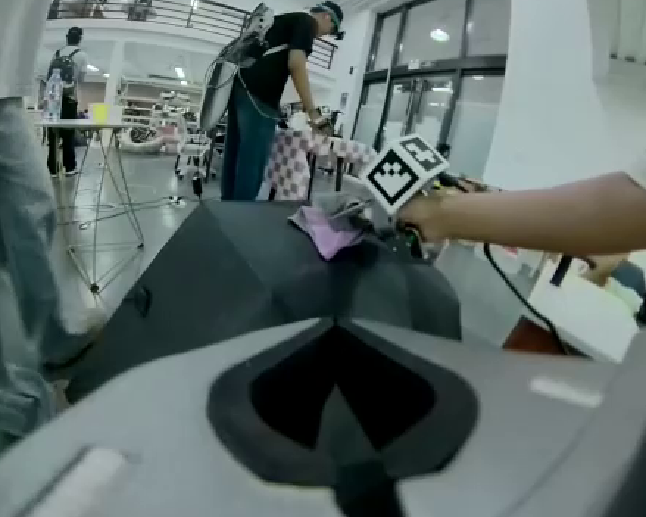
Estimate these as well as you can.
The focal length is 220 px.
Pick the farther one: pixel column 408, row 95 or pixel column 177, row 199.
Pixel column 408, row 95.
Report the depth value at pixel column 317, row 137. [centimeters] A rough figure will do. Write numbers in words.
One hundred twenty-four centimetres.
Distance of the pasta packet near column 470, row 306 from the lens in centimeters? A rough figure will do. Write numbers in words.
No pasta packet visible.
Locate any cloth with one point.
column 325, row 229
